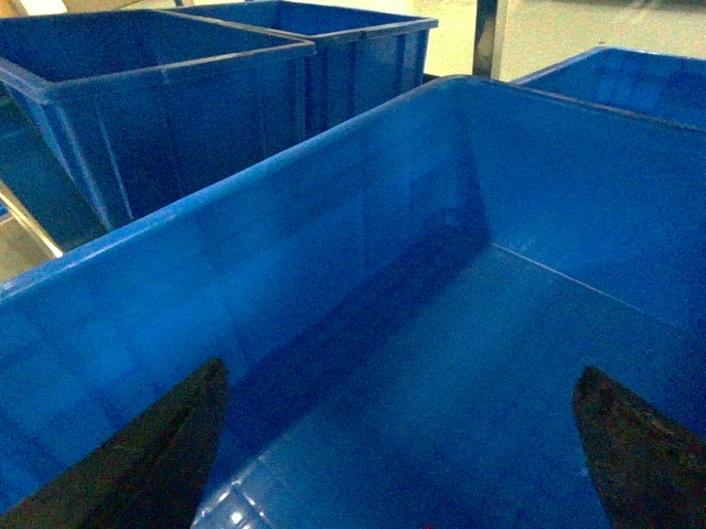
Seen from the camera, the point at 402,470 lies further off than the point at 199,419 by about 21.0 cm.
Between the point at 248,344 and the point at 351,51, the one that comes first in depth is the point at 248,344.
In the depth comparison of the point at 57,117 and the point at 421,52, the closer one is the point at 57,117.
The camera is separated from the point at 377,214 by 38.8 cm.
